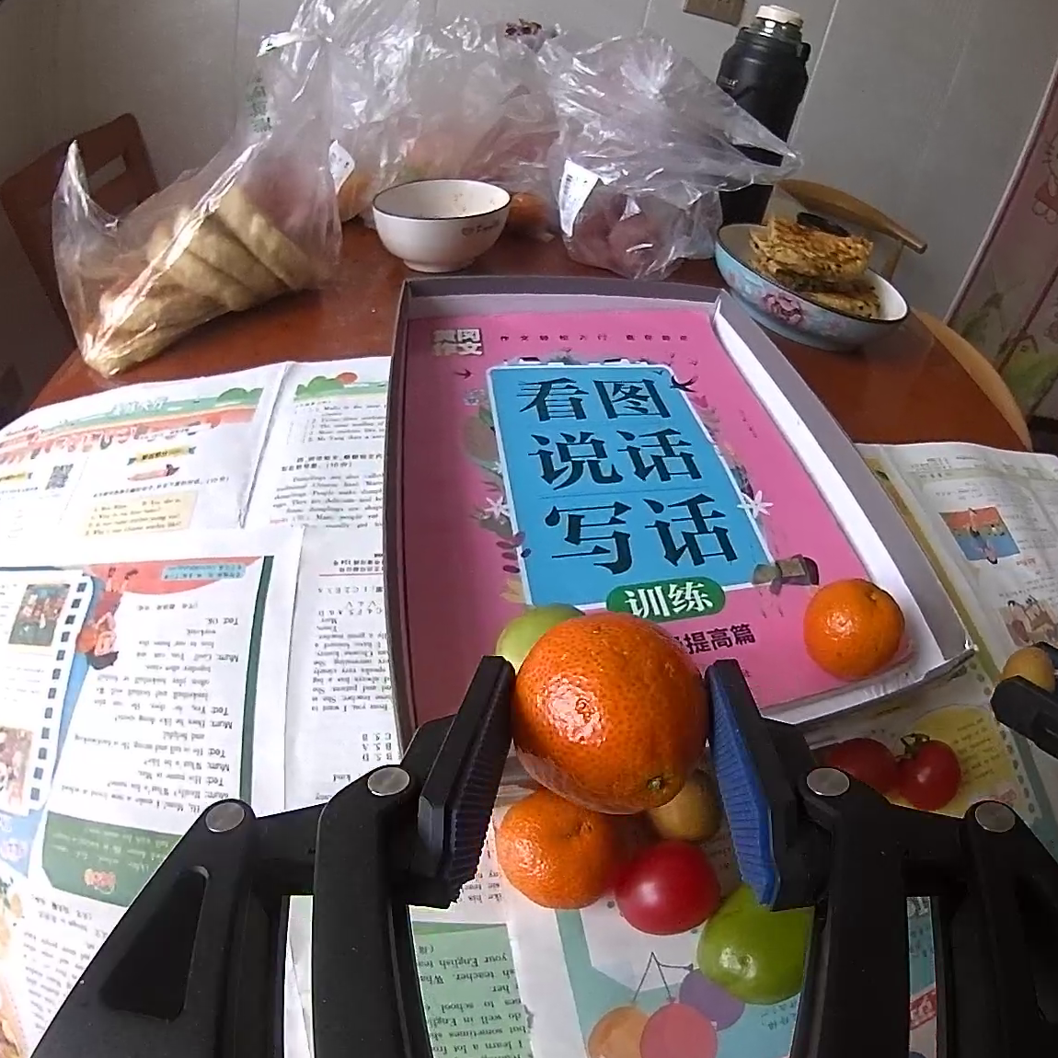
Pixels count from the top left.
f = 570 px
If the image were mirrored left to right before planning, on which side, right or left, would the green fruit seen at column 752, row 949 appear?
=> left
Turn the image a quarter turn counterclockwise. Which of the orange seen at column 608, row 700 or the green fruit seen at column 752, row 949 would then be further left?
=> the orange
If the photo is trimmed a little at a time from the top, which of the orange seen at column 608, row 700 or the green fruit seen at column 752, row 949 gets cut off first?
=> the orange
